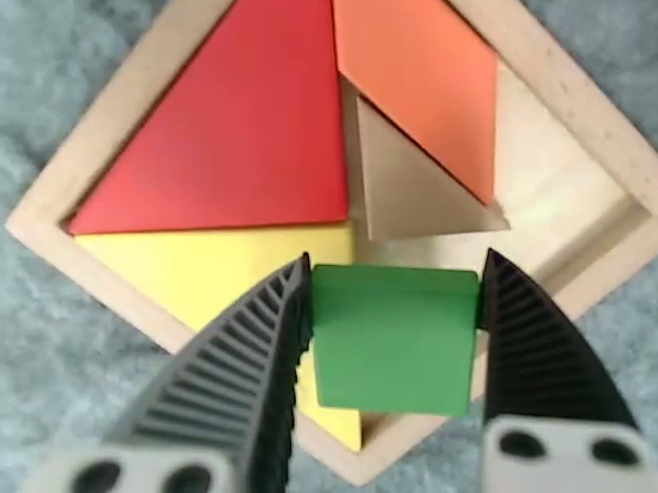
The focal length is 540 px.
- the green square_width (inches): 1.3
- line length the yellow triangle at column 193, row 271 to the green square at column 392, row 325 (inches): 1.9
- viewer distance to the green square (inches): 4.4
